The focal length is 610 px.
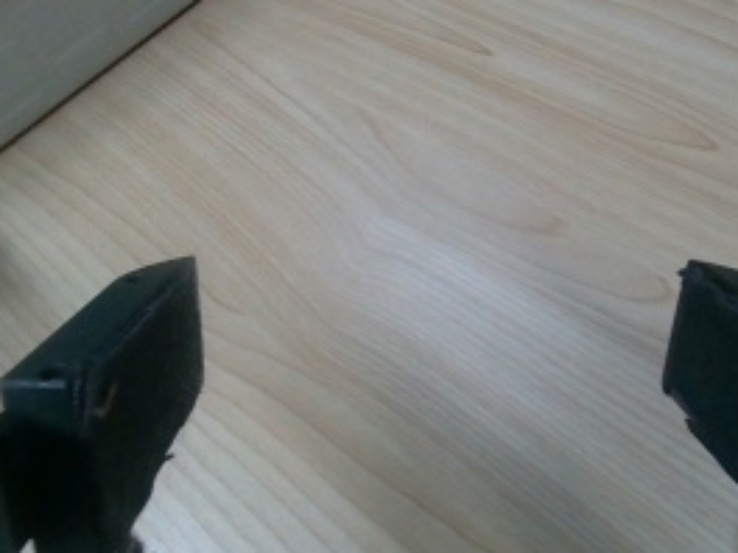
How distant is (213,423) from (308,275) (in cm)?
6.0

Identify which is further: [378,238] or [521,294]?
[378,238]

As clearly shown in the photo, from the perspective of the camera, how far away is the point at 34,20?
256mm

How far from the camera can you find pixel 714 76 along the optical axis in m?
0.235

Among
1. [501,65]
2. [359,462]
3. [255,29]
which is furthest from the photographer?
[255,29]

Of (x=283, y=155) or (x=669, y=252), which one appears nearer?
(x=669, y=252)

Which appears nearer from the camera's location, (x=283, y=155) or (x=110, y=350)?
(x=110, y=350)

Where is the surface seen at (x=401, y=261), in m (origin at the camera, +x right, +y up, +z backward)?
(0.012, 0.006, -0.217)

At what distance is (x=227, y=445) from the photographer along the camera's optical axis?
0.194m

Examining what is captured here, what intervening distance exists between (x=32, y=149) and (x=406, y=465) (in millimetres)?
224

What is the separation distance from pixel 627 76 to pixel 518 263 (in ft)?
0.325

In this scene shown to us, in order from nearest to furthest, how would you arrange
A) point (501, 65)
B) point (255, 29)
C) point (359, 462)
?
point (359, 462) < point (501, 65) < point (255, 29)

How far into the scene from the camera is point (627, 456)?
0.564 ft

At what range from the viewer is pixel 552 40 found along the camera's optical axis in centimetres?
25.9

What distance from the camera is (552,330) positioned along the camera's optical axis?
194mm

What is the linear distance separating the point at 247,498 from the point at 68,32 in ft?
0.719

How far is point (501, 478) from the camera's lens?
175mm

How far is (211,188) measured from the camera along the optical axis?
249mm

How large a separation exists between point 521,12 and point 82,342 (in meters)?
0.259

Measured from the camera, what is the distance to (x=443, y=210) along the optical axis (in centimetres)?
22.4

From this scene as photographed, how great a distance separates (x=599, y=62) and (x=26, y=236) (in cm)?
24.8

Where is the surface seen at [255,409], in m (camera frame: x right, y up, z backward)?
(-0.037, -0.043, -0.198)

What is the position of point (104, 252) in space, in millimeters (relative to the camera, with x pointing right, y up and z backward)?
(-104, 9, -241)
